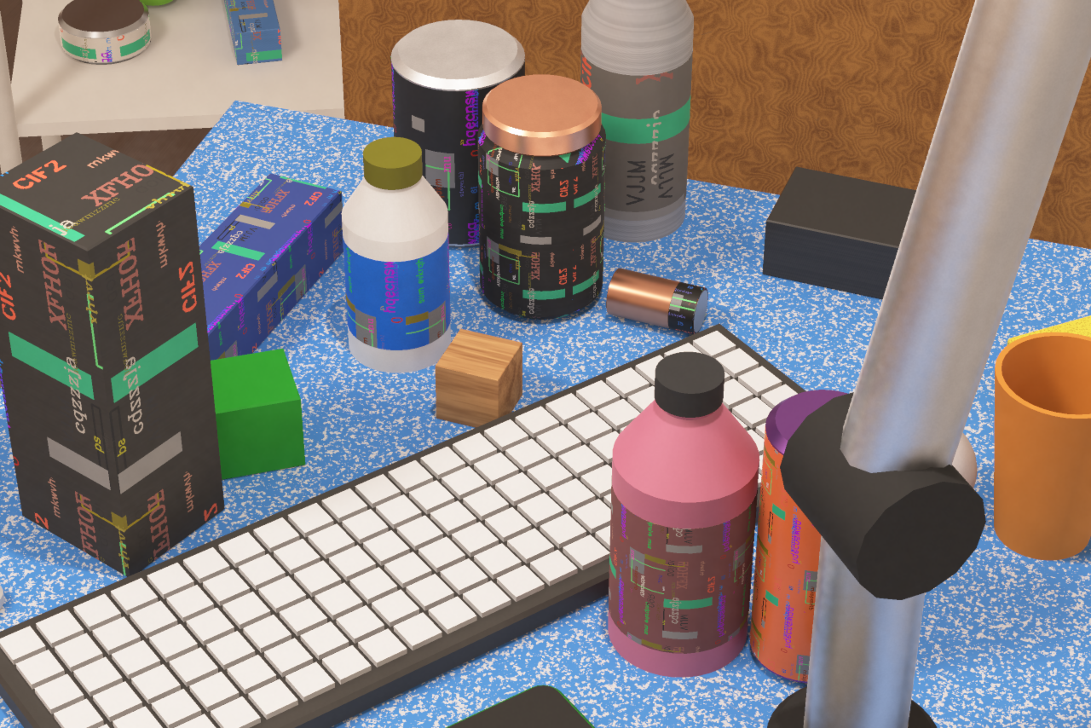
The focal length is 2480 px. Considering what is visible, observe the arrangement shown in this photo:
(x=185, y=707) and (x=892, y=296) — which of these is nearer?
(x=892, y=296)

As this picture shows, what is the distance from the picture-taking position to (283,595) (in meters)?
1.148

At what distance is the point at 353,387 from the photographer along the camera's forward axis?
1.302 m

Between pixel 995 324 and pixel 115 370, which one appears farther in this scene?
pixel 115 370

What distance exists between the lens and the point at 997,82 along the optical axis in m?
0.856

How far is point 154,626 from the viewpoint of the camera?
1.131m

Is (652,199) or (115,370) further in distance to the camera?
(652,199)

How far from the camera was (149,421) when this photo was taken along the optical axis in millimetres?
1147

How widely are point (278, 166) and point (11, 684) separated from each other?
18.06 inches

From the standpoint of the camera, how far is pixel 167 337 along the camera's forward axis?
1134mm

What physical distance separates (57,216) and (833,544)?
0.375 metres

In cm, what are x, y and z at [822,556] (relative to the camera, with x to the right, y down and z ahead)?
(11.1, 7.7, 98.7)

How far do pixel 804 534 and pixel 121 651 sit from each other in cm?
31.2

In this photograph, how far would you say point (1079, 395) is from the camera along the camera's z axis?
119.3 cm

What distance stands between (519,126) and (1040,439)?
0.320m

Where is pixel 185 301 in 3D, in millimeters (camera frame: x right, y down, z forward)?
(-165, -29, 1134)

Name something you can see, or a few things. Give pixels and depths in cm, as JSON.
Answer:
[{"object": "cup", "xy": [1043, 445], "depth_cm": 114.5}, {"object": "keyboard", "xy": [366, 574], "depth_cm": 115.9}]

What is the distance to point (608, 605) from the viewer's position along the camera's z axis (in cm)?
116.8
